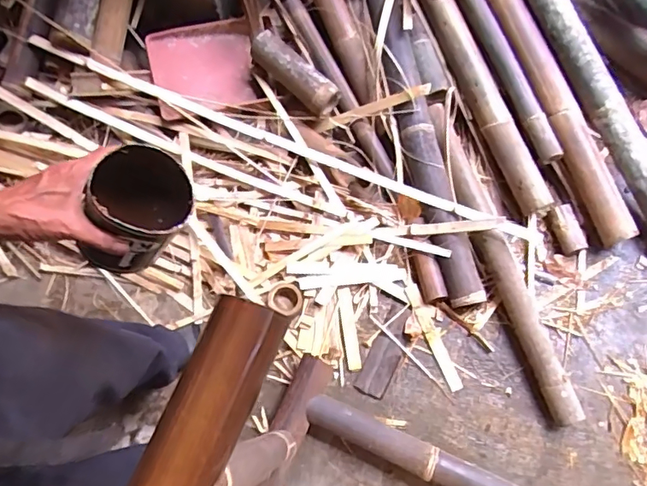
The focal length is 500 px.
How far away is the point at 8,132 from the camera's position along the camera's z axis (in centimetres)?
135.1

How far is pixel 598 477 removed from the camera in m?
1.124

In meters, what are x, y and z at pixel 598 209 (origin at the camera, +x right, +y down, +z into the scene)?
(0.669, -0.082, 1.215)

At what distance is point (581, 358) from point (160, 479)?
108.1 cm

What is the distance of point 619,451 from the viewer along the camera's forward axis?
3.723 ft

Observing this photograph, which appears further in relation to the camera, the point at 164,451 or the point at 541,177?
the point at 541,177

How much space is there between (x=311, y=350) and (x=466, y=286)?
1.320ft

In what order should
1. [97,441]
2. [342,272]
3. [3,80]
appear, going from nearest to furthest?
[97,441] → [342,272] → [3,80]

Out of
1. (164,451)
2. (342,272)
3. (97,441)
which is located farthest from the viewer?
(342,272)

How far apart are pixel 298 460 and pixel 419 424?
0.962 feet

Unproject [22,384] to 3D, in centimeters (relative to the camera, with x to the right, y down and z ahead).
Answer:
(-31.4, 14.8, 52.9)

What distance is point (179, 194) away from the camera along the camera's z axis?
56.4 cm

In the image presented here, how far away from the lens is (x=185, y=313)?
1296mm

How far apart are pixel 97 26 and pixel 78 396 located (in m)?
1.149

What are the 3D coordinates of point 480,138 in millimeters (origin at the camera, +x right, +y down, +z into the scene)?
(415, -275, 1327)

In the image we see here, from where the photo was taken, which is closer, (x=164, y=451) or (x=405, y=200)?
(x=164, y=451)

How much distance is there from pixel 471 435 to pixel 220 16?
1314mm

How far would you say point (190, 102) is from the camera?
1.360 metres

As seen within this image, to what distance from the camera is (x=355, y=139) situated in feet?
4.495

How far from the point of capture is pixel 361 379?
47.79 inches

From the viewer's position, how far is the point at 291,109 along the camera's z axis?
1361mm

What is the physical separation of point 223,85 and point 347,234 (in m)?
0.578

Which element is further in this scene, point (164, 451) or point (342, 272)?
point (342, 272)
